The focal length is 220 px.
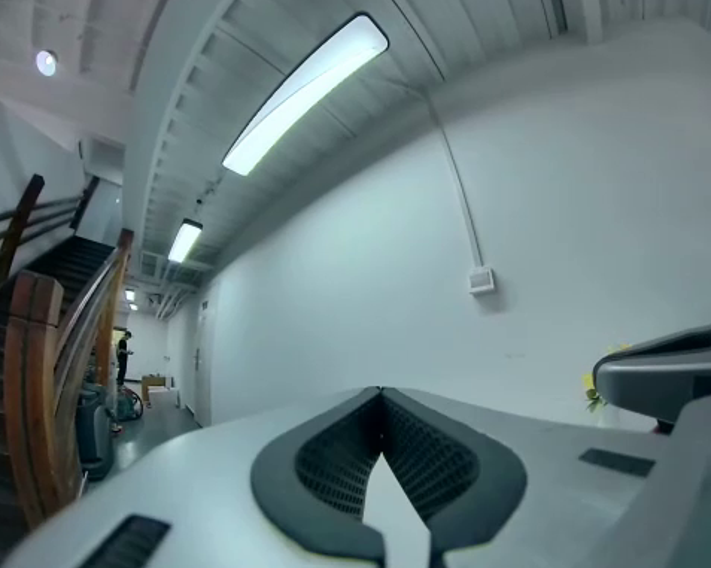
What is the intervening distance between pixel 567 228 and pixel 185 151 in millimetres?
2439

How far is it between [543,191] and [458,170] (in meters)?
0.380

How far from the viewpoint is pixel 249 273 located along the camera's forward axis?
2112 mm

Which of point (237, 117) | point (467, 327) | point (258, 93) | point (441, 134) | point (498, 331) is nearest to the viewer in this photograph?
point (498, 331)

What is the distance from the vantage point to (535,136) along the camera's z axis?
0.650 meters

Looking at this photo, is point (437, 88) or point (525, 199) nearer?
point (525, 199)

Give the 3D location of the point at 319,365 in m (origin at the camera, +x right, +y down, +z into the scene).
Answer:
(-0.200, 0.448, 1.199)

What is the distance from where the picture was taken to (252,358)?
1.750 metres

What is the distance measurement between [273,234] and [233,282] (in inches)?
34.99

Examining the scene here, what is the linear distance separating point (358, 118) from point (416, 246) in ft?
3.548

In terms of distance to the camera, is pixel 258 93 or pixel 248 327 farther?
pixel 248 327

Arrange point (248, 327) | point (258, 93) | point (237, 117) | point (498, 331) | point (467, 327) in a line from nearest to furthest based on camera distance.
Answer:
point (498, 331), point (467, 327), point (258, 93), point (237, 117), point (248, 327)

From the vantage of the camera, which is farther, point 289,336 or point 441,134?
point 289,336

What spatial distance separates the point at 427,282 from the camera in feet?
2.885

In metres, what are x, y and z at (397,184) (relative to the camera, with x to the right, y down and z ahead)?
(0.211, -0.525, 1.100)

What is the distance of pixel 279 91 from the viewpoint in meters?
0.853

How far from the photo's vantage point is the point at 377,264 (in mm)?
1073

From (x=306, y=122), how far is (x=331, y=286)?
1.155 m

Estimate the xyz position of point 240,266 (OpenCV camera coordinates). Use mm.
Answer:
(-1241, -187, 2329)

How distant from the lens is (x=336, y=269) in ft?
4.167

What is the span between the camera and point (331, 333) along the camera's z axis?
118.6 centimetres

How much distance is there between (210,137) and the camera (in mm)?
1380

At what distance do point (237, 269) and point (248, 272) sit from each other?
13.15 inches
